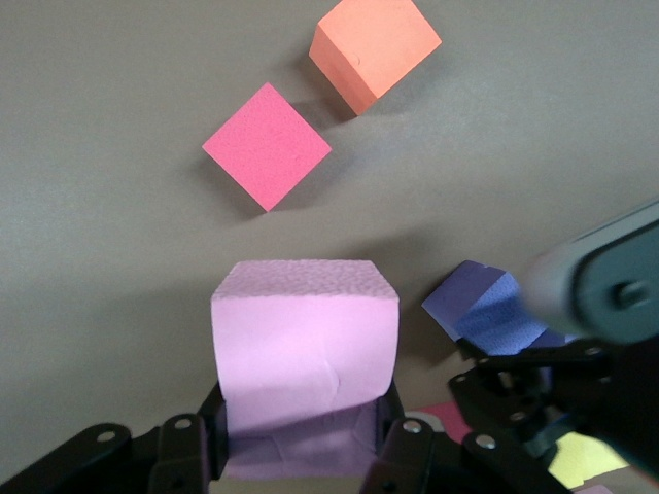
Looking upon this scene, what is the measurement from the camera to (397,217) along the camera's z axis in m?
0.339

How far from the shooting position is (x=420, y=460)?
0.095 metres

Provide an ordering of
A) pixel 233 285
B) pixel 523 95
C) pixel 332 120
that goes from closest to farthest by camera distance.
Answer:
pixel 233 285
pixel 332 120
pixel 523 95

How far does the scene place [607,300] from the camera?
144 mm

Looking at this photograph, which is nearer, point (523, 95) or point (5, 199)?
point (5, 199)

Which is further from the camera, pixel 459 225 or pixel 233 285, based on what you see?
pixel 459 225

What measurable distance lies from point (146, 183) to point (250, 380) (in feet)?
0.768

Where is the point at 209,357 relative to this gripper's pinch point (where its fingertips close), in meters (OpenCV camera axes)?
(-0.092, 0.026, 0.165)

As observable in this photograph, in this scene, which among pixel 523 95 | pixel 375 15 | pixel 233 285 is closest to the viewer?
pixel 233 285

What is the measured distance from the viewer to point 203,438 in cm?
10.8

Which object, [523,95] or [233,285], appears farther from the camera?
[523,95]

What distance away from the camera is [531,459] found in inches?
3.94

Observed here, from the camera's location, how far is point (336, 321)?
0.410 ft

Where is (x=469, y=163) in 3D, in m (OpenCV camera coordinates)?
(0.117, -0.076, 0.343)

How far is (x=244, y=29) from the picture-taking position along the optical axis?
304mm

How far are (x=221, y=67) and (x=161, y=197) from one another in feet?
0.362

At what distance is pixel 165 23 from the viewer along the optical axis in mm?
295

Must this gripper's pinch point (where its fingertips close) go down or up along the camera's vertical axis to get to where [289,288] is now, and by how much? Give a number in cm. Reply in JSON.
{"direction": "up", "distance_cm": 5.0}

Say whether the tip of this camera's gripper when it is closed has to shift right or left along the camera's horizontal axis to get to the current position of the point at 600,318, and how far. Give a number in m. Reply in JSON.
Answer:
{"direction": "right", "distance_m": 0.109}

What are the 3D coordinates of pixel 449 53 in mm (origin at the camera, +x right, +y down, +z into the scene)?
(97, -164, 328)

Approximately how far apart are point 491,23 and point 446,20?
40 millimetres

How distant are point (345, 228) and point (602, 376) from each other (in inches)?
7.94

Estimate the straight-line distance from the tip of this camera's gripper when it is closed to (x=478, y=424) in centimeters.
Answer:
10.2

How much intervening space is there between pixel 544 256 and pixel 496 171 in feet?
0.648

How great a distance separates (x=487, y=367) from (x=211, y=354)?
214 millimetres

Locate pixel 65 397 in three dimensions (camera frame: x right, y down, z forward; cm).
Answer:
(-21.3, 11.7, 31.6)

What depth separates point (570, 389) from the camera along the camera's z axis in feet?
0.660
